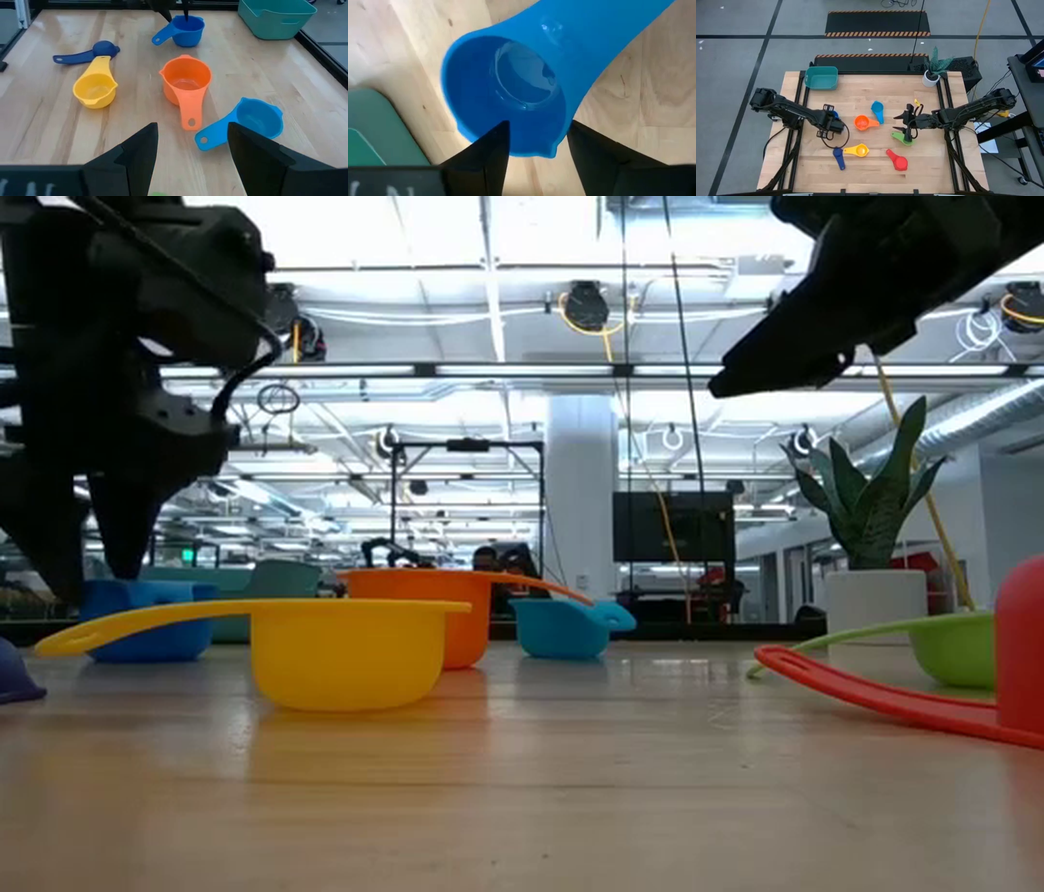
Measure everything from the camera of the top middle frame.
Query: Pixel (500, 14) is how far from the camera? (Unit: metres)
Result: It's roughly 0.125m from the lens.
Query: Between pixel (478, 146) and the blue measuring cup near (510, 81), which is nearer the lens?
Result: The closer one is pixel (478, 146).
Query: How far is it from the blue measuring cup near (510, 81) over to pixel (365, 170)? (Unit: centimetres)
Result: They're about 10.9cm apart.
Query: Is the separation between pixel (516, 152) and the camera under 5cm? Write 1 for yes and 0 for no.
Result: 0
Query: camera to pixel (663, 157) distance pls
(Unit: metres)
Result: 0.134m.
